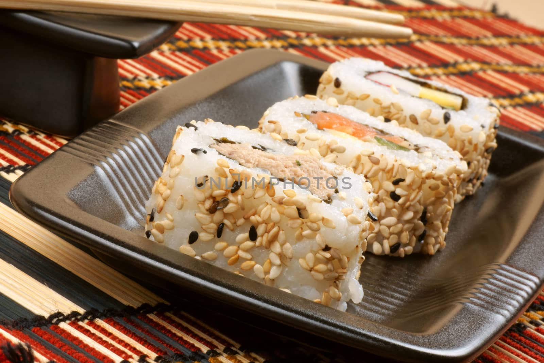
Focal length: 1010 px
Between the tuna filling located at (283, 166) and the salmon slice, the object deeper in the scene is the salmon slice.
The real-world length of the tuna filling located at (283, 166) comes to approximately 1 inch.
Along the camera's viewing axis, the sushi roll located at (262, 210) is 8 inches out.
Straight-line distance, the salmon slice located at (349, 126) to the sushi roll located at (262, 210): 2 inches.
